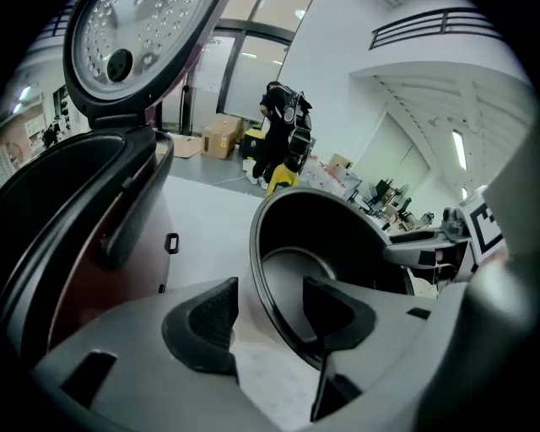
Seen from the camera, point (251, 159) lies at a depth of 2.11 m.
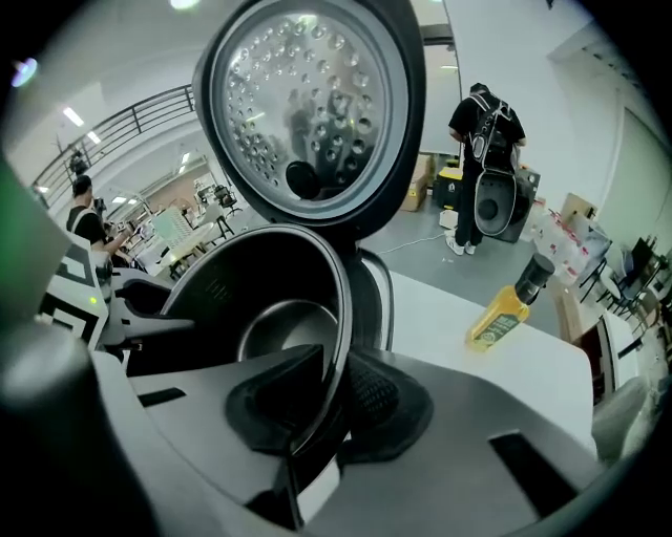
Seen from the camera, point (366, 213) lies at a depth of 0.14 m.
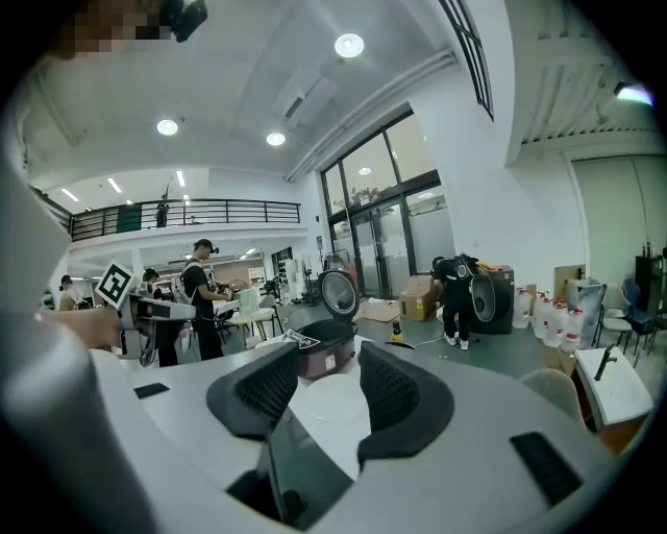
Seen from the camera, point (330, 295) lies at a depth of 0.88 m.
